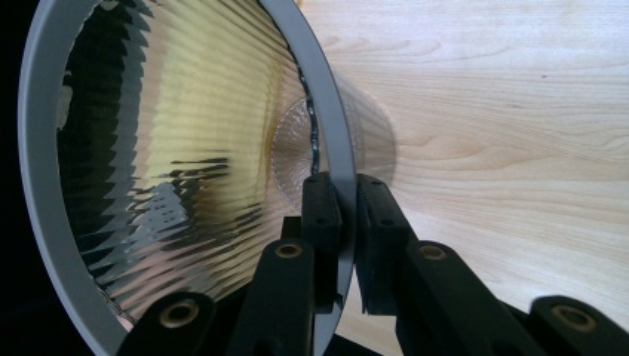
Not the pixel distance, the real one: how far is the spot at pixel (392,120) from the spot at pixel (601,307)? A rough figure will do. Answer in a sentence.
Measured point to point, the spot at pixel (392,120) and the spot at pixel (601,307) are 10 inches apart.
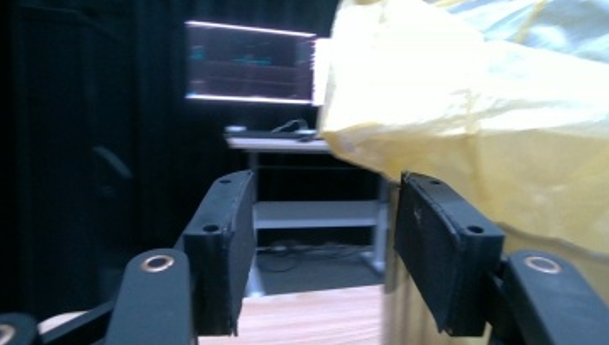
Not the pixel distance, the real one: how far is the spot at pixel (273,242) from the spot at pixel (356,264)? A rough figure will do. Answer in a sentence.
Measured point to point, the spot at pixel (273,242) and the spot at pixel (356,264) are 20 inches apart.
